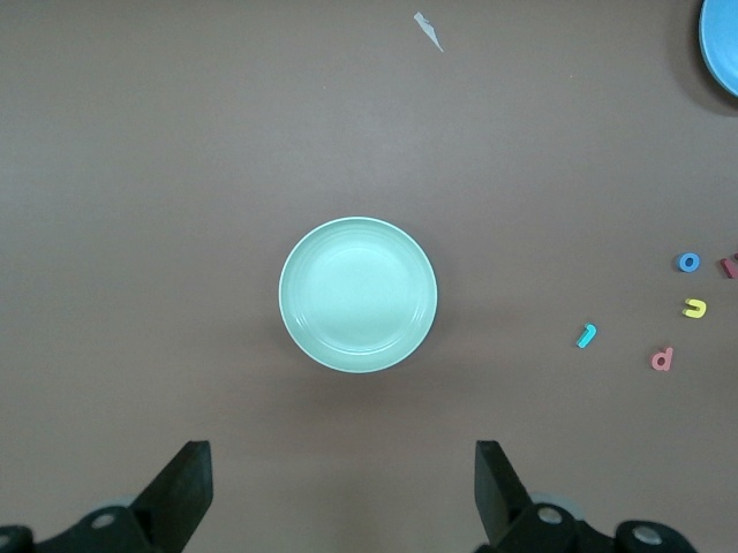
Determine whether the green plate is narrower than 4 inches. Yes or no?
Answer:
no
How far away does the green plate sit from the point where this was shot? A rough figure will do. Write numbers in words.
Answer:
twenty-three inches
